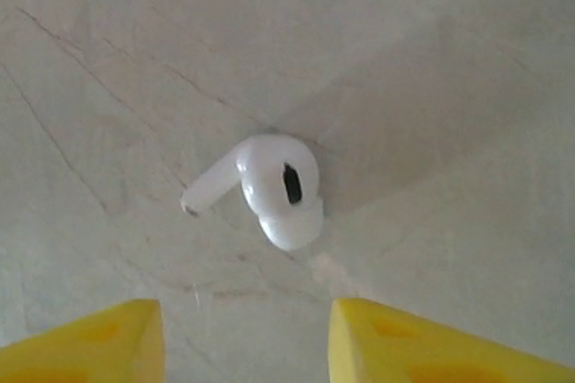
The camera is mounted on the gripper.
(1) How far from the tips of my gripper is the white earbud, in m?
Solution: 0.033
